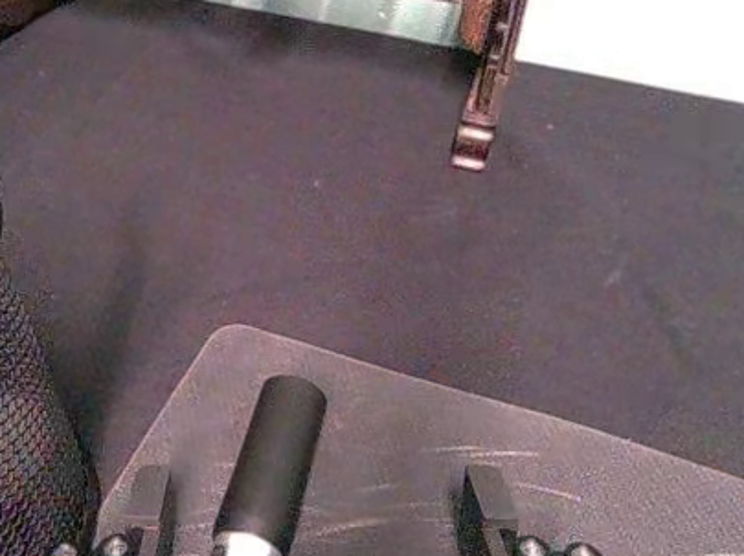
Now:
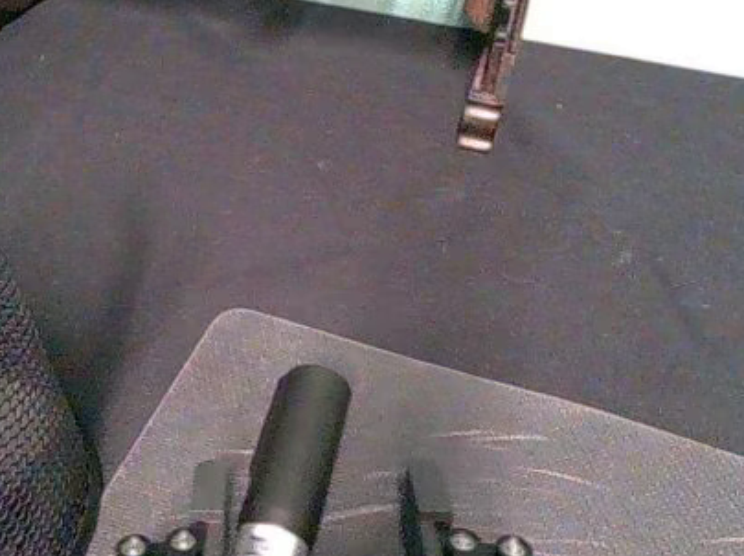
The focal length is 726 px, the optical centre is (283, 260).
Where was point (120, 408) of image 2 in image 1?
[117, 422]
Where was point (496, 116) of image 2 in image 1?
[489, 136]
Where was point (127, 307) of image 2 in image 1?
[125, 322]
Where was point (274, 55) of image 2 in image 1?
[271, 73]
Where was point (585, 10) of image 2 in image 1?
[576, 32]
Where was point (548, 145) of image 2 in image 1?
[539, 165]
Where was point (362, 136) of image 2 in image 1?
[357, 154]
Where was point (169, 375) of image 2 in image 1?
[167, 390]
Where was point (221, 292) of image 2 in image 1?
[218, 308]
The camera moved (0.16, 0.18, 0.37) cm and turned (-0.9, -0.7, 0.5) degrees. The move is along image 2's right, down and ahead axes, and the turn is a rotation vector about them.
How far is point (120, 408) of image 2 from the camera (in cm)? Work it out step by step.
In image 1: (117, 422)
Lens distortion: small
Without the rotation = (117, 422) rotated by (0.9, 0.7, -0.5) degrees = (128, 411)
Shift in x = 128 − 120 = 8 px, too small to triangulate
Depth ≈ 20.7 cm
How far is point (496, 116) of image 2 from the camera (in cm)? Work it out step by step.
In image 1: (489, 136)
Lens distortion: small
Without the rotation = (489, 136) rotated by (0.9, 0.7, -0.5) degrees = (498, 122)
Shift in y = 122 − 116 = 6 px, too small to triangulate
Depth ≈ 28.3 cm
